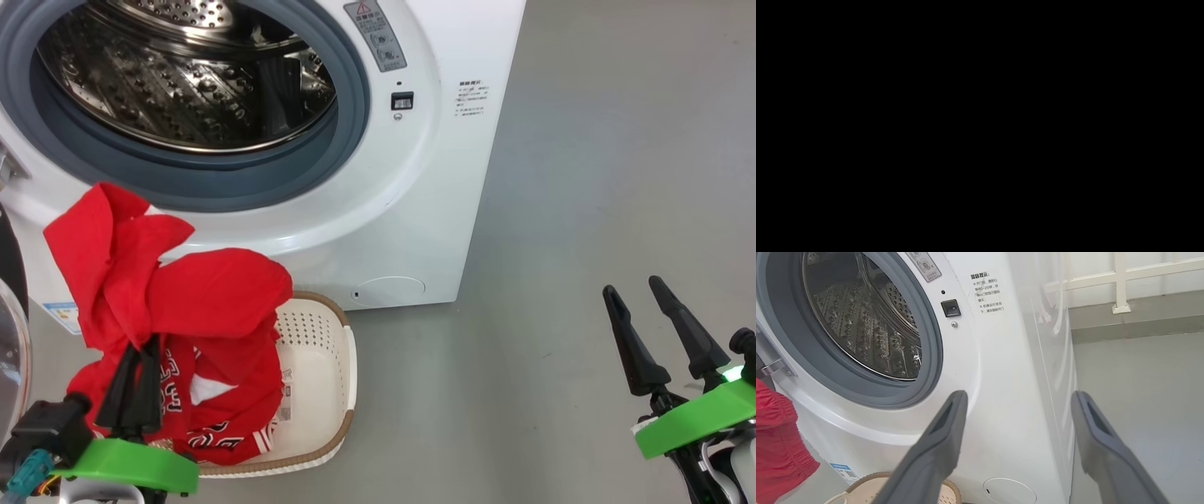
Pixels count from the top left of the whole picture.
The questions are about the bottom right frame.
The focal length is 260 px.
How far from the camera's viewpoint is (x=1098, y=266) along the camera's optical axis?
36.87 inches

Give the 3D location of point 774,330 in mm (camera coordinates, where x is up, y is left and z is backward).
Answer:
(85, 363, -490)

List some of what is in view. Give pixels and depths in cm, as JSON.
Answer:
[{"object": "white railing", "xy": [1150, 270], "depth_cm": 87.0}]

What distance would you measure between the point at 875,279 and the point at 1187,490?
2.982 ft

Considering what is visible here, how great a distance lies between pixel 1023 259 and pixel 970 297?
78mm

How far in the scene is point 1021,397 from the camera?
366 mm

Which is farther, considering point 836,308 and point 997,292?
point 836,308

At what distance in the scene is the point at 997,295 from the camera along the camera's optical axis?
0.29 m

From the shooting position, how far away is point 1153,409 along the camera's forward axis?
657 mm

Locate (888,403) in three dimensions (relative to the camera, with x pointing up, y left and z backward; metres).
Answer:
(-0.045, 0.165, -0.506)

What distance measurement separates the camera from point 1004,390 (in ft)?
1.21

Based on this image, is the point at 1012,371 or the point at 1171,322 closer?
the point at 1012,371

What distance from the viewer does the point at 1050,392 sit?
1.331ft

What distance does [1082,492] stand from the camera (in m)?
0.56

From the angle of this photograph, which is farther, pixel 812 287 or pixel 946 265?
pixel 812 287

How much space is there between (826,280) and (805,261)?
0.15 meters

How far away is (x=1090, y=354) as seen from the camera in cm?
95.8

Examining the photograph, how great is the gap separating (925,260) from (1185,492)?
24.29 inches
